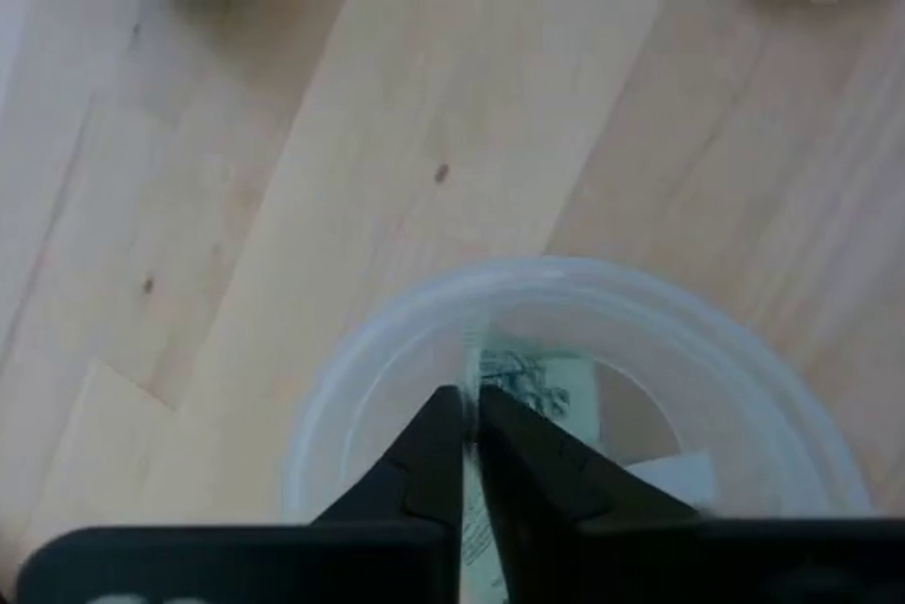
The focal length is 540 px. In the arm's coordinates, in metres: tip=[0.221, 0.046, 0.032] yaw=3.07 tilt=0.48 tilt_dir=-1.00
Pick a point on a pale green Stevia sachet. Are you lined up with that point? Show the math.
Pale green Stevia sachet: at (542, 390)
Spot straight below the gripper: (498, 380)
Gap right in the picture ≈ 0.012 m
Gap up in the picture ≈ -0.002 m
Picture right, in the arm's axes = (cos(yaw), sin(yaw)) = (cos(3.07), sin(3.07)) = (-0.997, 0.072)
Picture up, in the arm's axes = (-sin(yaw), cos(yaw)) = (-0.072, -0.997)
Move = gap right × picture right + gap up × picture up = 0.012 × (-0.997, 0.072) + (-0.002) × (-0.072, -0.997) = (-0.012, 0.003) m
New position = tip + move = (0.221, 0.046) + (-0.012, 0.003) = (0.209, 0.049) m
Length of the move = √((-0.012)² + 0.003²) = 0.012 m
Lined up (within 0.02 m)? 0.012 < 0.02, so yes
